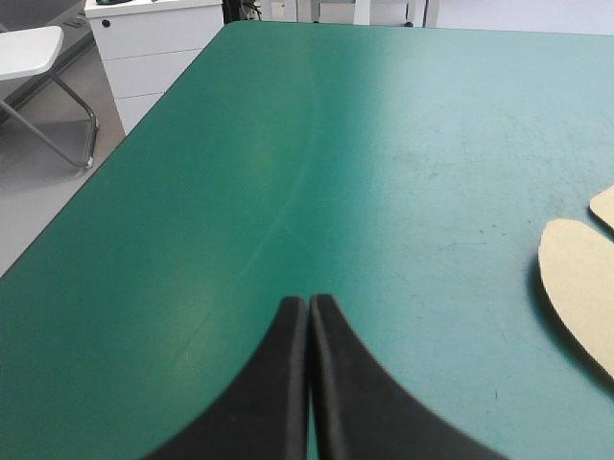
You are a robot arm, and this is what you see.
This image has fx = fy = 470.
The estimated depth of the point at <430, 394> from the camera is 27.0 cm.
The segment joining the point at <613, 242> and the point at <101, 118> has a length of 197.3 cm.
The depth of the point at <468, 40> is 64.9 cm.
For the point at <613, 242> versus the point at <25, 160>, closer to the camera is the point at <613, 242>.
From the lens, the point at <82, 54> is about 248.3 cm away.
Taking depth into account, the point at <82, 54> and the point at <25, 160> are 96.6 cm apart.
From the lens, the point at <101, 118> is about 197.2 cm away.
